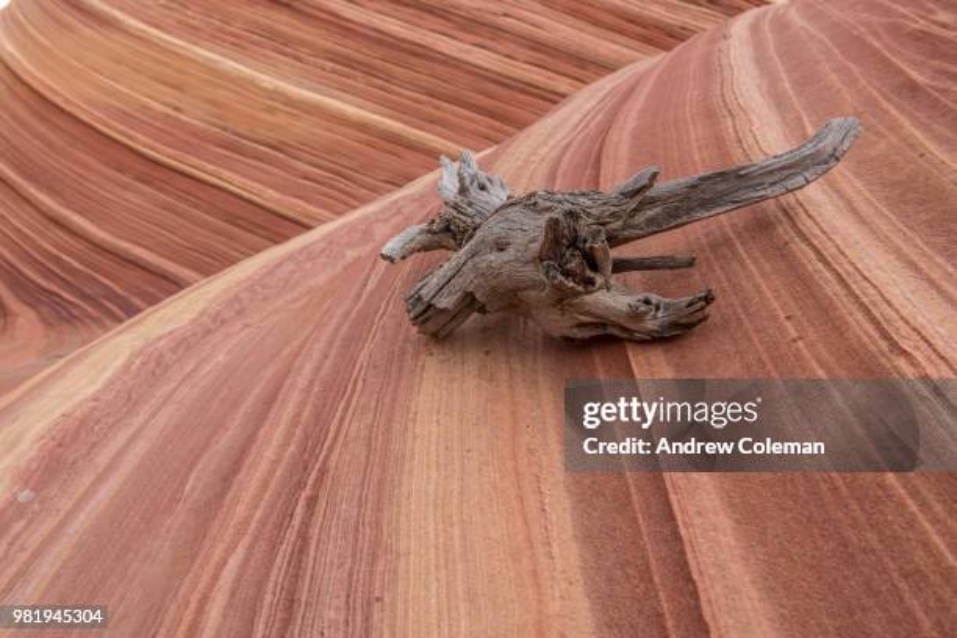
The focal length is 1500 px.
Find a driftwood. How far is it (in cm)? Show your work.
Location: (579, 244)
Edges: (415, 286), (846, 150)
Apparent span = √((846 − 415)² + (286 − 150)²) = 452 px
Physical span ≈ 54.0 cm
Distance from the camera = focal length × physical span ÷ apparent span = 1500 × 54.0 ÷ 452 = 179.2 cm
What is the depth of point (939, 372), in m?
1.51
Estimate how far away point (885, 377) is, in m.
1.54
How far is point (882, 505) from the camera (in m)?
1.43
